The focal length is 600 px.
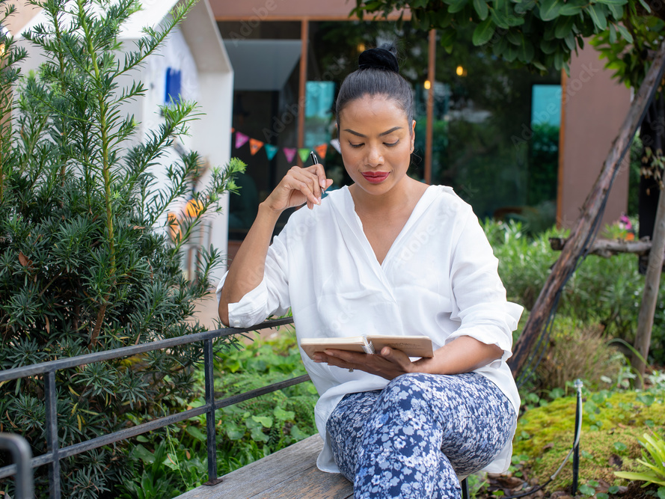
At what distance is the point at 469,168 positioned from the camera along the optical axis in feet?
28.3

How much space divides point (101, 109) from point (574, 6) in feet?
6.90

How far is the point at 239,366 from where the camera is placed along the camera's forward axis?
10.9 ft

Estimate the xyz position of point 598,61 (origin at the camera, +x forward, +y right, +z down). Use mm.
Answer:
(8267, 3694, -2612)

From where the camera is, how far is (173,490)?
221 cm

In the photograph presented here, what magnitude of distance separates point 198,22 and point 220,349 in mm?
3248

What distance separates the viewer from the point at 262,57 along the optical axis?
351 inches

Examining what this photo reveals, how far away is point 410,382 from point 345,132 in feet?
2.73

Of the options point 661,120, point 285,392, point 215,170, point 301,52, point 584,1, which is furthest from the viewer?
point 301,52

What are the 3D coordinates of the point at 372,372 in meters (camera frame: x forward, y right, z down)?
(1.81, 0.12, 0.37)

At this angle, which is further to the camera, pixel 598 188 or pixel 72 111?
pixel 598 188

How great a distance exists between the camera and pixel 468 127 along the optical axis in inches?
337

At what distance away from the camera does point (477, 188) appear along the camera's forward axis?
28.2 ft

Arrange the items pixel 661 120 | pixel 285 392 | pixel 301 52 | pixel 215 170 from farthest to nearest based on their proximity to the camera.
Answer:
pixel 301 52
pixel 661 120
pixel 285 392
pixel 215 170

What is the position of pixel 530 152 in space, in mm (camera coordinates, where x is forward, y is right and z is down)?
(8494, 2825, -1375)

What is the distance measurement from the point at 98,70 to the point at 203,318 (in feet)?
12.6

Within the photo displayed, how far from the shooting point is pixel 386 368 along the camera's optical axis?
5.70 feet

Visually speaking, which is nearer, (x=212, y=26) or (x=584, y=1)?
(x=584, y=1)

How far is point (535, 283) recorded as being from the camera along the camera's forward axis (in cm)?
528

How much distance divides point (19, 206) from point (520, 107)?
7.72 metres

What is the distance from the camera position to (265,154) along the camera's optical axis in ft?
29.3

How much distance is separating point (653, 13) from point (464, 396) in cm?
271

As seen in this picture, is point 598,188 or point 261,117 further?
point 261,117
